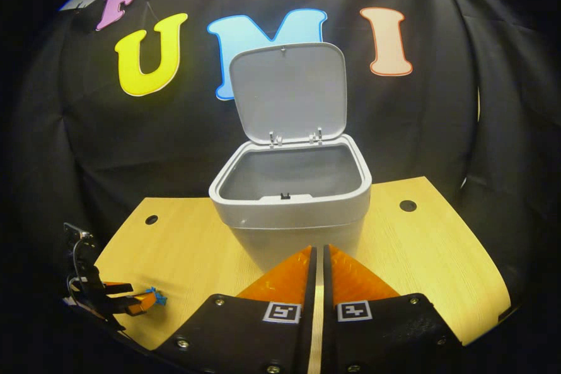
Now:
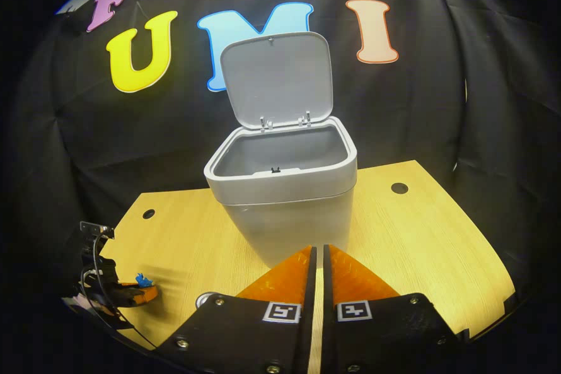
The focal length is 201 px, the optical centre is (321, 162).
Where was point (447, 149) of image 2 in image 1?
[457, 166]
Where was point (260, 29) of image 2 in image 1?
[271, 37]
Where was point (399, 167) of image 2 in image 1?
[408, 184]
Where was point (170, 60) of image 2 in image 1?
[179, 65]
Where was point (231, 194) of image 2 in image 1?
[236, 218]
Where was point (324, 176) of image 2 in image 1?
[336, 206]
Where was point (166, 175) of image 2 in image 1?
[170, 180]
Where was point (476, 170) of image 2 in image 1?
[485, 187]
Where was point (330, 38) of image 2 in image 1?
[344, 48]
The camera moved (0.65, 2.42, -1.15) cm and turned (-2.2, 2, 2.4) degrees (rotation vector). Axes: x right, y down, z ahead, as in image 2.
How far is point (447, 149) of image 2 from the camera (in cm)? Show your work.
In image 1: (457, 166)
Lens distortion: too large to triangulate
Depth by eye ≈ 71.6 cm
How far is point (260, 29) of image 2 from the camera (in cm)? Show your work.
In image 1: (271, 37)
Lens distortion: too large to triangulate
Depth by eye ≈ 41.3 cm
